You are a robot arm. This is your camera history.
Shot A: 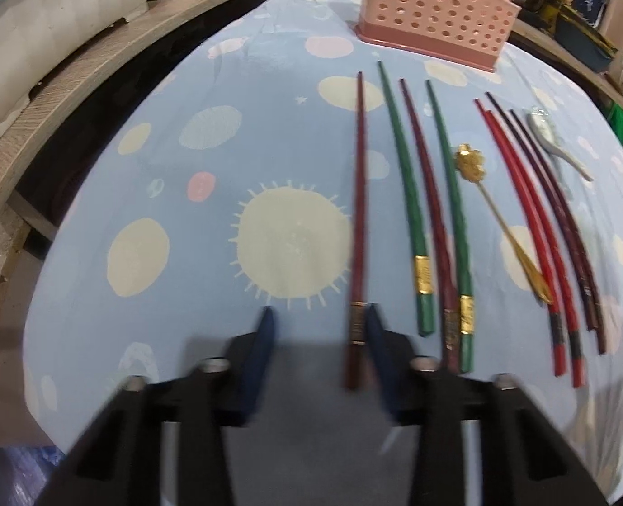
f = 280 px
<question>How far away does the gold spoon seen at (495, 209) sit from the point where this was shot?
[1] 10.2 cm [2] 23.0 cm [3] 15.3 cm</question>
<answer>3</answer>
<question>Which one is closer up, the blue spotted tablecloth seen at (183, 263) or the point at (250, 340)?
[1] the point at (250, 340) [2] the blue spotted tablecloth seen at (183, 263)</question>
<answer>1</answer>
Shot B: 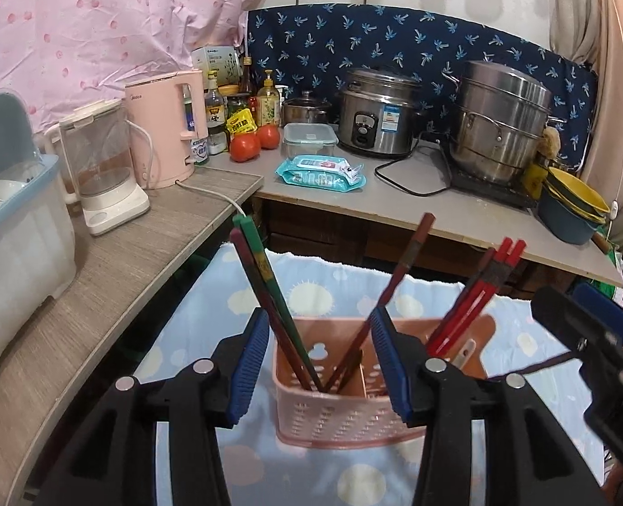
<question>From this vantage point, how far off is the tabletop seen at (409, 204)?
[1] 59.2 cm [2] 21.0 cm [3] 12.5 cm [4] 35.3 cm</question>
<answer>1</answer>
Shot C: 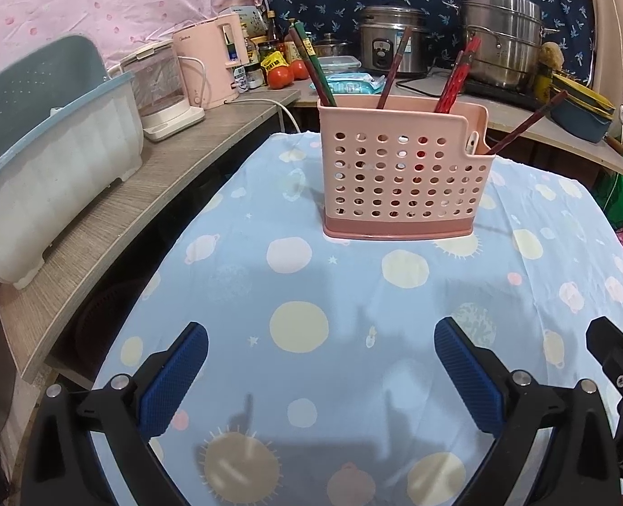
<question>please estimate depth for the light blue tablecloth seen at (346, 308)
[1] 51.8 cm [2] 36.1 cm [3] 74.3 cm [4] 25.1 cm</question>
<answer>4</answer>
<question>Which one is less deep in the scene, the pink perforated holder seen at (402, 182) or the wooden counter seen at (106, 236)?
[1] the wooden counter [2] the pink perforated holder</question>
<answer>2</answer>
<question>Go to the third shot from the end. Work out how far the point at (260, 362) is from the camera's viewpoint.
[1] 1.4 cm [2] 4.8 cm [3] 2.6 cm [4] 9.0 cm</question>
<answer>4</answer>
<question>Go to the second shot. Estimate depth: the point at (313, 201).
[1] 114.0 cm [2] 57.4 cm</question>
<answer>2</answer>
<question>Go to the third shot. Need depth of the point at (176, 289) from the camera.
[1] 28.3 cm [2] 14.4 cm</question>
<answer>1</answer>
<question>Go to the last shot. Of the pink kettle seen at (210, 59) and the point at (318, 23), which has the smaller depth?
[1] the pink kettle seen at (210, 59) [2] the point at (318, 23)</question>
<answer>1</answer>
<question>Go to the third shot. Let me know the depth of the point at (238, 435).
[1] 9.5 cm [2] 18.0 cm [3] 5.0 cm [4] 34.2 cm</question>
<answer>2</answer>
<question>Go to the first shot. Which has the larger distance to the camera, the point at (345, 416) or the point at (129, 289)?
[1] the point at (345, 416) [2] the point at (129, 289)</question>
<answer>2</answer>
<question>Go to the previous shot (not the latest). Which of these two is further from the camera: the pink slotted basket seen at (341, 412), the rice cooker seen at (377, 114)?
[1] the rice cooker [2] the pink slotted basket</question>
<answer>1</answer>
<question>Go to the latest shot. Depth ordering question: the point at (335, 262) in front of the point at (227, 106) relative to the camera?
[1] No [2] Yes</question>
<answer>2</answer>
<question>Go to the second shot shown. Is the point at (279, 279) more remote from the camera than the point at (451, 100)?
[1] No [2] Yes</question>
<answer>1</answer>
